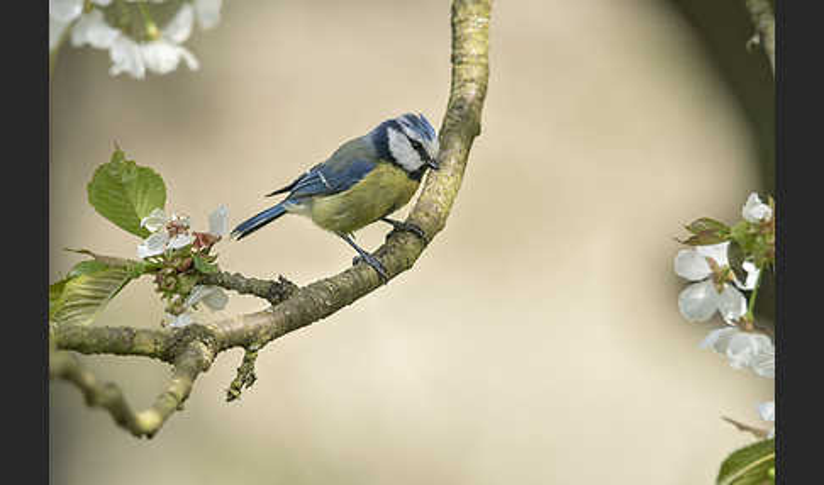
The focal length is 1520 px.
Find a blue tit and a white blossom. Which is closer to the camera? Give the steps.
Blue tit: at (360, 183), depth: about 87.3 cm
White blossom: at (707, 287), depth: about 62.9 cm
Depths: 62.9 < 87.3
Answer: white blossom
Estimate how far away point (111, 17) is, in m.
0.610
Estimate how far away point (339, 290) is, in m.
0.659
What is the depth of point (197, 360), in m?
0.570
